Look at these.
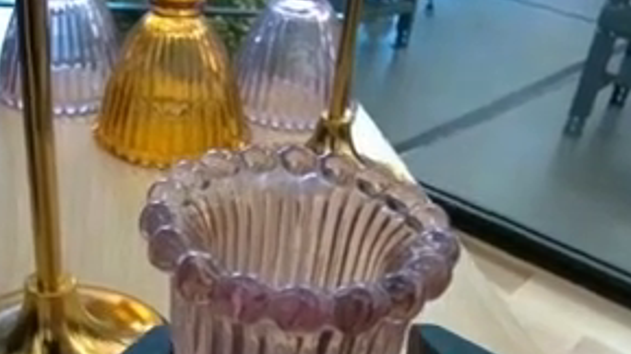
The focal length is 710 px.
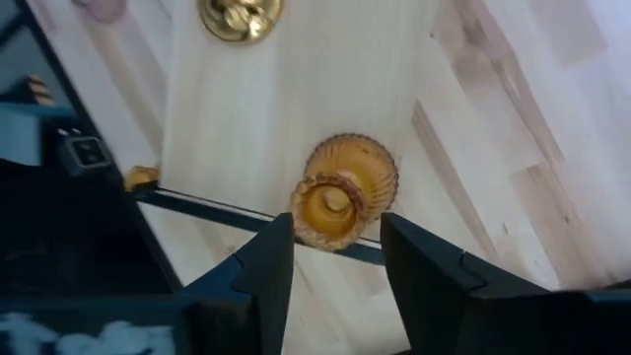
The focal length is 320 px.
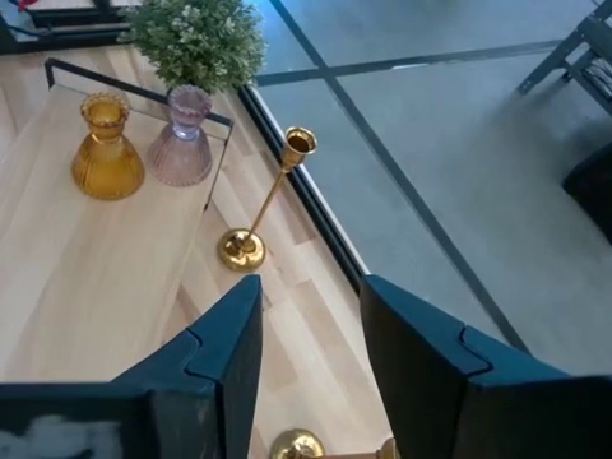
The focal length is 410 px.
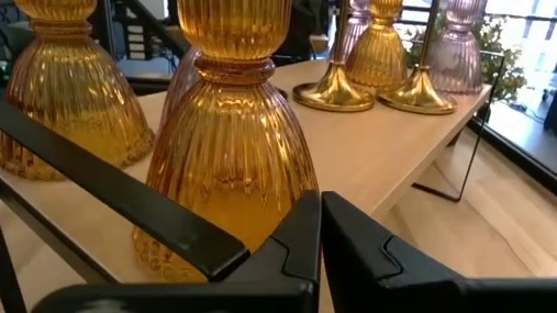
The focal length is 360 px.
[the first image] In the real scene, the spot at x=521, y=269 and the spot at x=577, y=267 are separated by 3.9 cm, point to point.
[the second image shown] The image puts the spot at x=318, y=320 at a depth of 42.9 cm.
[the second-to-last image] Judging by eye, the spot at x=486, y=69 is 284.7 cm from the camera.
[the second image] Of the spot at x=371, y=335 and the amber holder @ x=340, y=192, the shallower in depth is the amber holder @ x=340, y=192.
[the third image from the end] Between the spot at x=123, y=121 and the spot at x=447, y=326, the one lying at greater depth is the spot at x=123, y=121.
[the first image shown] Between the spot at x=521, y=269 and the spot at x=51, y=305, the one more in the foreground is the spot at x=51, y=305.
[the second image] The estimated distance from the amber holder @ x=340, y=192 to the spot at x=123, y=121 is 41.5 cm.
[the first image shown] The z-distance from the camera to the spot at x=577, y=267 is 53.0 cm.
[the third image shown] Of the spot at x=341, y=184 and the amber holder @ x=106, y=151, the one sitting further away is the spot at x=341, y=184.
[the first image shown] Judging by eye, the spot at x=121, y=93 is 29.3 cm from the camera.
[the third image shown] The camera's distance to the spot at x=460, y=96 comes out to 258.6 cm.
